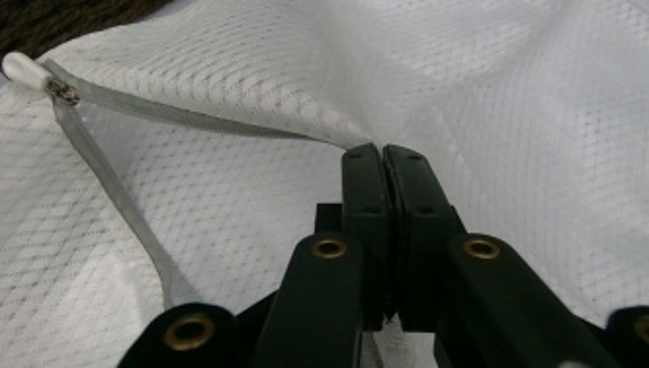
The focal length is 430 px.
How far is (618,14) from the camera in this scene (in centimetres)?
26.3

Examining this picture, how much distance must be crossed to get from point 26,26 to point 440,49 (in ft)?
0.71

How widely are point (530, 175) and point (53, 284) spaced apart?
0.765 ft

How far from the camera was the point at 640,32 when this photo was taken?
25.9cm

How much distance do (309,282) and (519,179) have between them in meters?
0.18

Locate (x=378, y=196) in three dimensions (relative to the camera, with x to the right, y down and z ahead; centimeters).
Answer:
(1.1, 0.3, 8.7)

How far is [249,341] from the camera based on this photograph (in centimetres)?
6.4

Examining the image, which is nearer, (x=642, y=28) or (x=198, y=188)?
(x=198, y=188)

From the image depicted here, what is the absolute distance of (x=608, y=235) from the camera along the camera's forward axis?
20.7 cm

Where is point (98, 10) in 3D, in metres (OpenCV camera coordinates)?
(-0.119, -0.092, 0.225)

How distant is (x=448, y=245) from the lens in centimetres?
7.4

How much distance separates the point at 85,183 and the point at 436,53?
0.20 metres

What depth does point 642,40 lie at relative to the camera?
0.26 metres

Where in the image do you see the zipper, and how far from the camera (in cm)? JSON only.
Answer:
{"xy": [108, 175], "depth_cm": 20.5}

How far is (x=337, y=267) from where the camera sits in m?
0.07

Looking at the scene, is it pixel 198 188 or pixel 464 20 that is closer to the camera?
pixel 198 188

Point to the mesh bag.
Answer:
[538, 59]

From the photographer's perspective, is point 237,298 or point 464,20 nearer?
point 237,298

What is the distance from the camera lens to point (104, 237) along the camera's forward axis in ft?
0.65
